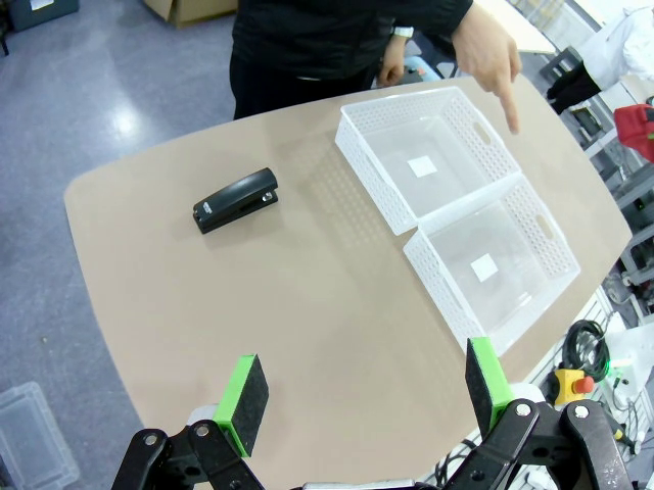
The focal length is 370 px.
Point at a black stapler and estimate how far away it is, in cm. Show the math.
Location: (250, 193)
Edges: (194, 218), (276, 182)
Size in pixels = sqrt((276 - 194)**2 + (218 - 182)**2) = 90 px
Physical size ~ 11.7 cm
Depth = focal length * physical size / size in pixels = 370 * 11.7 / 90 = 48.1 cm
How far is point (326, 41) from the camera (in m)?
0.63
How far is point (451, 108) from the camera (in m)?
0.68
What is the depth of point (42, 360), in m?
1.03
